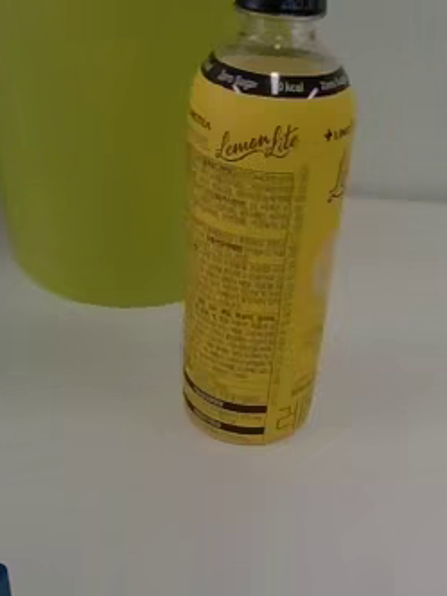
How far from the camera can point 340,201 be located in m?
0.278

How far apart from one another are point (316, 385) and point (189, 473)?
0.094m

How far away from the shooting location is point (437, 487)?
314 mm

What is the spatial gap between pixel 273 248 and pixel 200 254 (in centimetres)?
3.2

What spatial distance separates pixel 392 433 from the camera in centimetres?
34.4

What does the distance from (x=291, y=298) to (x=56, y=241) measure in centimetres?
17.7

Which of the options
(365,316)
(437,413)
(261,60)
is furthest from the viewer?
(365,316)

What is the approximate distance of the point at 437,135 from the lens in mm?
550

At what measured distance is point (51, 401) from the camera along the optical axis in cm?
35.2

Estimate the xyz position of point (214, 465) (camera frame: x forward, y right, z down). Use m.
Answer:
(0.320, -0.004, 0.078)

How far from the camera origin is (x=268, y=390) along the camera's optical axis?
0.310 metres

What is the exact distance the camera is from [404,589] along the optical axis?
267 millimetres

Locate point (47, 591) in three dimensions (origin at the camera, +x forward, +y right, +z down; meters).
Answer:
(0.260, -0.067, 0.112)

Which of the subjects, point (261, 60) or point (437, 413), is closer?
point (261, 60)

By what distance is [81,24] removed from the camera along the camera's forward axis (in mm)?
336

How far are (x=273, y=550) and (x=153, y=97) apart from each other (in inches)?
8.73

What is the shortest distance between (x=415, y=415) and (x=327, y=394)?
0.047 meters

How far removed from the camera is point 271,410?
318 mm

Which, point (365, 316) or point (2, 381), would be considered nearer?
point (2, 381)

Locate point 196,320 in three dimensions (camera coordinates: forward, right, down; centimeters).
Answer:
(30.7, -1.1, 1.0)

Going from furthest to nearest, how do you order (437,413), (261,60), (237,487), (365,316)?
1. (365,316)
2. (437,413)
3. (237,487)
4. (261,60)

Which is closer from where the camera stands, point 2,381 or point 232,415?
point 232,415

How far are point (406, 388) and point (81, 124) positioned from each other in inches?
8.54
